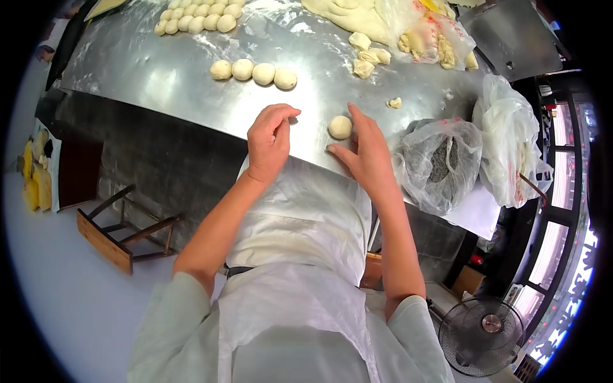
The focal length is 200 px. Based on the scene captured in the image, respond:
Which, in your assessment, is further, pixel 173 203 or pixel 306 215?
pixel 173 203

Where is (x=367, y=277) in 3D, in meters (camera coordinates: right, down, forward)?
(0.236, 0.337, 0.642)

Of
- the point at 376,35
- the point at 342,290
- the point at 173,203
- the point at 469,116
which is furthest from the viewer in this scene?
the point at 173,203

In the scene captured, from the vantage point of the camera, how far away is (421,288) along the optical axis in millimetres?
290

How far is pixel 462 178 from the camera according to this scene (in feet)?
1.116

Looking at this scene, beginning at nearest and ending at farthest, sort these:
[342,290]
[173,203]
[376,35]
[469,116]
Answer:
[342,290] → [376,35] → [469,116] → [173,203]

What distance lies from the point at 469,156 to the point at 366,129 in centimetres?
25.2

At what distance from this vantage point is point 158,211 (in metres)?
1.082

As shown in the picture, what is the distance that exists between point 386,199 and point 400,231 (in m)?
0.064

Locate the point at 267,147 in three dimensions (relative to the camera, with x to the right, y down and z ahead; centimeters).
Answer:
(-5.5, -6.0, 29.8)

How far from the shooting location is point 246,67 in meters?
0.313

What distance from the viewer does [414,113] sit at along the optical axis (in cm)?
39.2

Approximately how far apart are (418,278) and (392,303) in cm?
7.9

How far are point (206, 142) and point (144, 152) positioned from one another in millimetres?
547

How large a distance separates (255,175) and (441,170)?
406mm

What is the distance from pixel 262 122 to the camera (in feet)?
0.950

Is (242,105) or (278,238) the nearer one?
(242,105)

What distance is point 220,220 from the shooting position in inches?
12.12

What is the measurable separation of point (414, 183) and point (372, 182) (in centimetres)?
15.0

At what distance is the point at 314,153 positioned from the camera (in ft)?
1.229

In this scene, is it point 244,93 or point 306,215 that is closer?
point 244,93

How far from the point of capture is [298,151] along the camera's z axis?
374 mm

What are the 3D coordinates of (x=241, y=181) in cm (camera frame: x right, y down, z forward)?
(-10.9, -0.8, 33.5)
